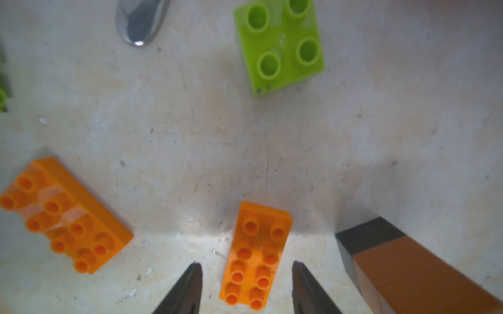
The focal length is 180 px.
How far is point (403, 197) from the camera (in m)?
0.11
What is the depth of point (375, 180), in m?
0.11
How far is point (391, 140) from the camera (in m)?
0.10
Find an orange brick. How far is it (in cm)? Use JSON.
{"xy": [61, 212], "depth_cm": 9.7}
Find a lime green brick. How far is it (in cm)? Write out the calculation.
Location: (276, 25)
Opposite edges: (242, 52), (318, 34)
Size in the image = sqrt((318 - 242)**2 + (52 - 34)**2) = 78 px
Physical size ~ 3.3 cm
Depth = focal length * physical size / size in the image = 180 * 3.3 / 78 = 7.6 cm
